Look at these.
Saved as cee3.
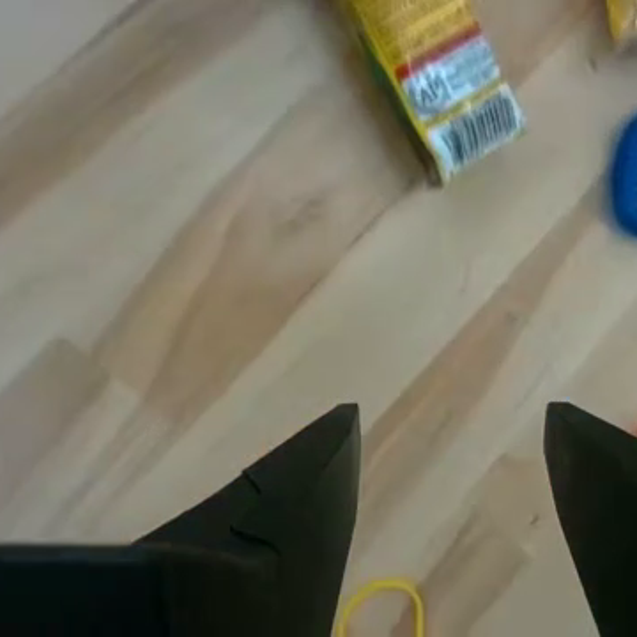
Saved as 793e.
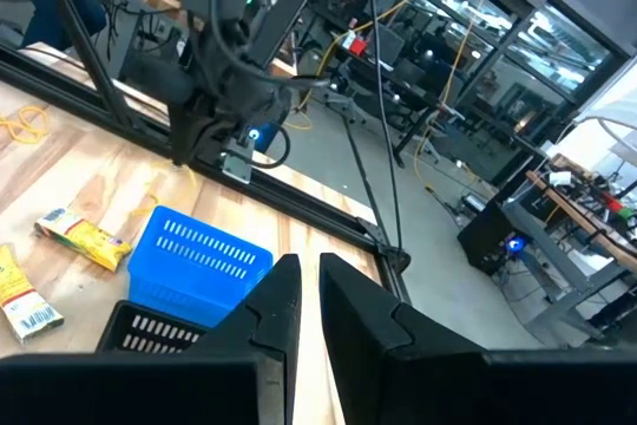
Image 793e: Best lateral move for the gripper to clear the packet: right.
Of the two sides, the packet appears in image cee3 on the right.
